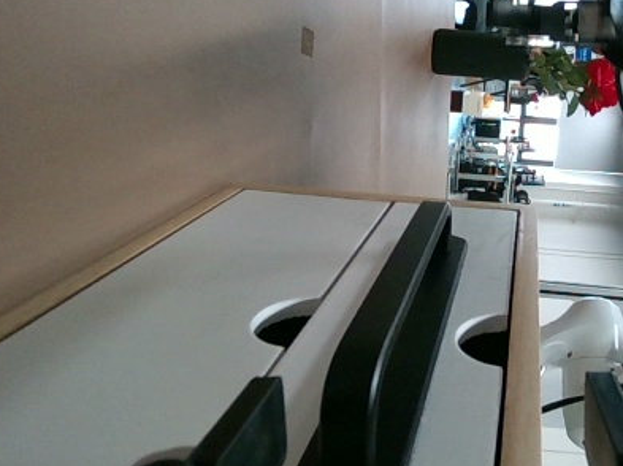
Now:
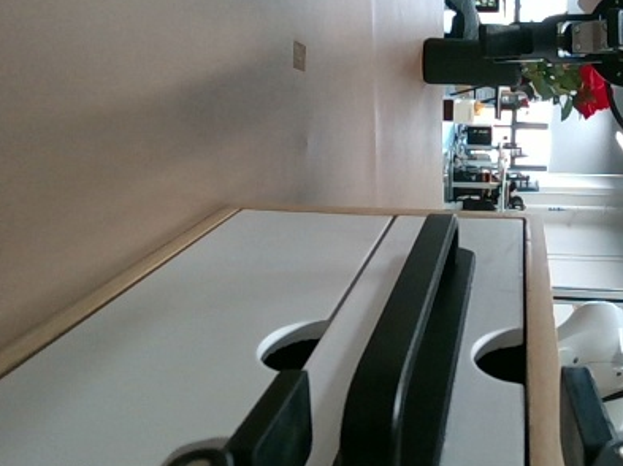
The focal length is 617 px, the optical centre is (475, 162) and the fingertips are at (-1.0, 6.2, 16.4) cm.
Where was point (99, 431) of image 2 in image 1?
[91, 400]
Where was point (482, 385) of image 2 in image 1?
[464, 367]
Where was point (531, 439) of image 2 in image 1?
[506, 418]
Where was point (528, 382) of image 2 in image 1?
[508, 366]
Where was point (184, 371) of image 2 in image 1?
[179, 343]
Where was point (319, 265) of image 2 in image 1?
[316, 245]
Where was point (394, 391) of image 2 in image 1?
[374, 366]
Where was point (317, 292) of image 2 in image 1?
[312, 271]
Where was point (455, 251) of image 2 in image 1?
[447, 238]
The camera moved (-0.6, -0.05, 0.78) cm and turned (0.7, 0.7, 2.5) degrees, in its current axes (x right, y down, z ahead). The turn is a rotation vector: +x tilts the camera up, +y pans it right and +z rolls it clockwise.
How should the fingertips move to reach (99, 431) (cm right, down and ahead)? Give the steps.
Same point in image 1: (91, 400)
Lens distortion: small
Without the rotation = (91, 400) rotated by (-0.7, -0.7, -2.5) degrees = (90, 428)
Shift in x = 90 − 99 = -9 px, too small to triangulate
Estimated depth ≈ 19.2 cm
Right of the camera ≈ -11.9 cm
Down from the camera ≈ 8.5 cm
Offset = (right, down, depth) − fingertips = (-11.9, 8.5, 19.2) − (-1.0, 6.2, 16.4) = (-10.9, 2.3, 2.8) cm
Is that point where the fingertips would close? no
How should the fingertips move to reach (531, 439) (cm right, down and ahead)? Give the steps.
Same point in image 1: (506, 418)
Lens distortion: small
Without the rotation = (506, 418) rotated by (-0.7, -0.7, -2.5) degrees = (510, 425)
Shift in x = 510 − 531 = -21 px
Pixels from centre = 510 − 475 = 35 px
Depth = (focal length × move right − pixels from centre × move ahead) ÷ shift = (617 × (-0.6) − 35 × 0.78) ÷ (-21) = (-370.2 − 27.3) ÷ (-21) = -397.5 ÷ (-21) = 18.9 cm
Right of the camera = (x − centre x) × depth ÷ focal length = (531 − 475) × 18.9 ÷ 617 = 1.7 cm
Down from the camera = (y − centre y) × depth ÷ focal length = (439 − 162) × 18.9 ÷ 617 = 8.5 cm
Offset = (right, down, depth) − fingertips = (1.7, 8.5, 18.9) − (-1.0, 6.2, 16.4) = (2.7, 2.3, 2.5) cm
Is that point where the fingertips would close? no
